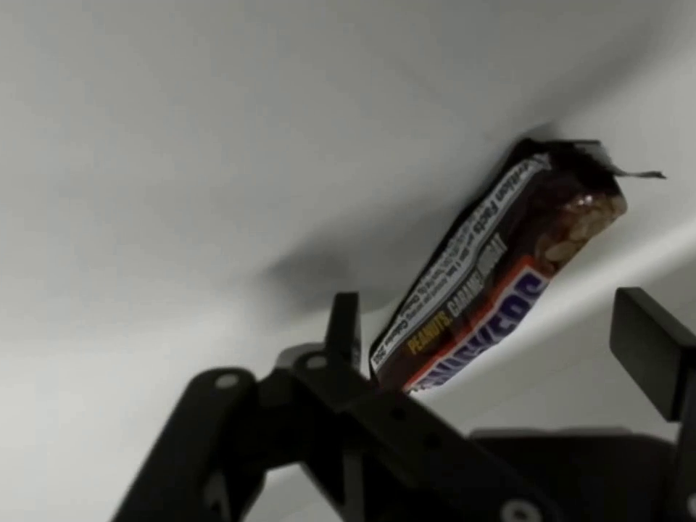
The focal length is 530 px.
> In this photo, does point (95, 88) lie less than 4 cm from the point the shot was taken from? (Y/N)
N
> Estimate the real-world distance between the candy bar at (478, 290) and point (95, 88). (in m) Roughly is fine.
It's about 0.11 m.
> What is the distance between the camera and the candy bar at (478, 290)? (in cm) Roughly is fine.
Looks like 16 cm.
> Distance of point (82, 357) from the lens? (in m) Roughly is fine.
Close to 0.15 m.
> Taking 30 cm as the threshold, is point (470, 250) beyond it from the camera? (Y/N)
N
